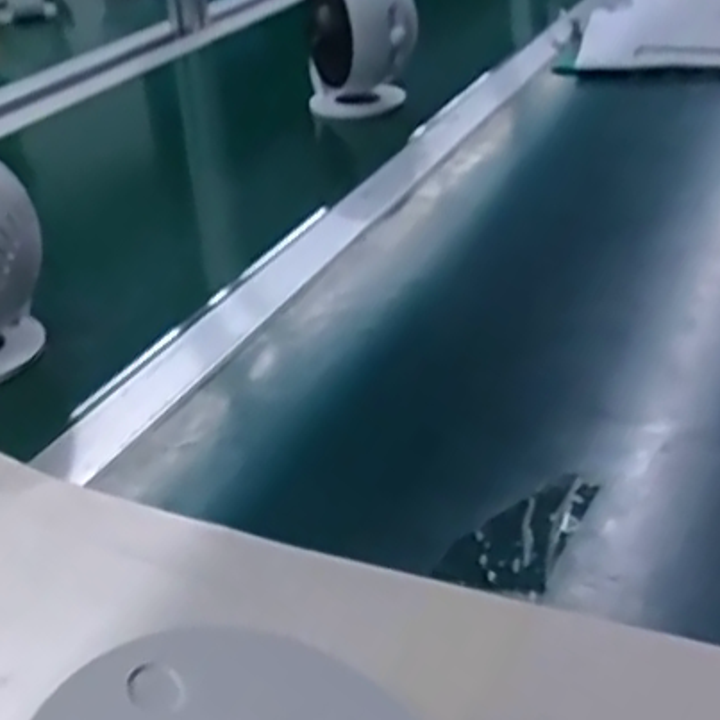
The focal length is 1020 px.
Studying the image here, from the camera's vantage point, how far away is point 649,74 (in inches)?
40.62

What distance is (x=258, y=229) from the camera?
1342 millimetres

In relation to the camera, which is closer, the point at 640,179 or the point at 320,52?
the point at 640,179

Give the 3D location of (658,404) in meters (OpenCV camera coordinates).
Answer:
(0.147, 0.022, 0.512)

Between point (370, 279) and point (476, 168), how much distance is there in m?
0.174

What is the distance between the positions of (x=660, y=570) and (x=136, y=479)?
0.776ft

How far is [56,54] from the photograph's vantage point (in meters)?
1.490

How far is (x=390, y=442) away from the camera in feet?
1.663

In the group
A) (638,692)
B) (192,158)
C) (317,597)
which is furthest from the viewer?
(192,158)

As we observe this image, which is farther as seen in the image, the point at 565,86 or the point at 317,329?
the point at 565,86

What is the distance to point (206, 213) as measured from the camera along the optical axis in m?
1.389

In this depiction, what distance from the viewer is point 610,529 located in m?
0.438

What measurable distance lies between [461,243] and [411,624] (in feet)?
1.128

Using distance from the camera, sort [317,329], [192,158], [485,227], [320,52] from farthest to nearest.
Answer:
[192,158], [320,52], [485,227], [317,329]

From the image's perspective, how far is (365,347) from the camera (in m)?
0.588

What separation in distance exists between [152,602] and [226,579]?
3.1cm

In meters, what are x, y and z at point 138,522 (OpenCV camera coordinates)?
(-0.098, 0.072, 0.446)

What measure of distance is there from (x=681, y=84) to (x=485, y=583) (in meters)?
0.730

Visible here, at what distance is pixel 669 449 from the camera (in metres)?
0.480

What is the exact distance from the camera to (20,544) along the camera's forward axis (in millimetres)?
426

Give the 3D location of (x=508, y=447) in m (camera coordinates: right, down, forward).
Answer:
(0.072, 0.043, 0.500)

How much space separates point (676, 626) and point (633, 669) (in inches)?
0.98

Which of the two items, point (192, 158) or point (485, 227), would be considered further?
point (192, 158)
